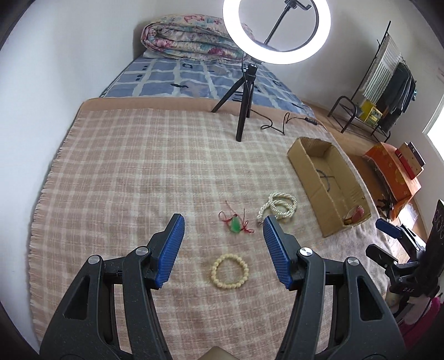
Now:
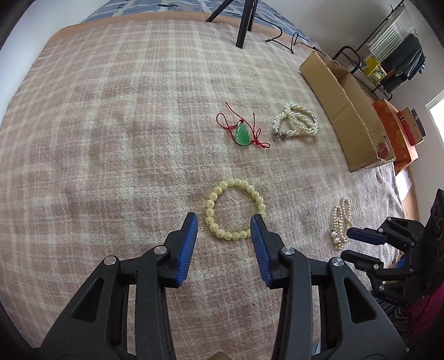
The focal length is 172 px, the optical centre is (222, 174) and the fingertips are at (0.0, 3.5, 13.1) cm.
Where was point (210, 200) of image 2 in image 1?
[214, 266]
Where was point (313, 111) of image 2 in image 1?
[293, 195]
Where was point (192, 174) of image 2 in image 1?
[203, 251]
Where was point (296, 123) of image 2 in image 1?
[275, 211]
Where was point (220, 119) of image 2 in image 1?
[221, 215]
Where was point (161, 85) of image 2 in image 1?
[181, 187]
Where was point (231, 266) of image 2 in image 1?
[226, 303]
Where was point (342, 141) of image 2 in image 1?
[318, 214]
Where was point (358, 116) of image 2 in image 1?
[328, 195]
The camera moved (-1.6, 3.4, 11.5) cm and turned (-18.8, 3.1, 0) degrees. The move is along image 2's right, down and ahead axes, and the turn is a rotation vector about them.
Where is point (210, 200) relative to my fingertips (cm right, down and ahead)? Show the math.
Same point in image 1: (214, 266)
Lens distortion: too large to triangulate
Estimated depth ≈ 15.3 cm
Right of the camera = (x - centre x) · depth / focal length = (210 - 222) · 15.3 / 172 = -1.1 cm
Down from the camera = (y - centre y) · depth / focal length = (200 - 174) · 15.3 / 172 = 2.3 cm
From the fingertips = (right, down, depth) - fingertips = (-1.1, 2.3, 15.3) - (0.0, 3.5, 13.1) = (-1.1, -1.2, 2.2) cm
Would the fingertips close on that exact spot? no
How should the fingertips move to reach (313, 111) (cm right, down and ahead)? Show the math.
Same point in image 1: (293, 195)
Lens distortion: too large to triangulate
Estimated depth ≈ 25.6 cm
Right of the camera ≈ 15.9 cm
Down from the camera ≈ -11.1 cm
From the fingertips = (right, down, depth) - fingertips = (15.9, -11.1, 25.6) - (0.0, 3.5, 13.1) = (15.9, -14.6, 12.5) cm
Would the fingertips close on that exact spot? no
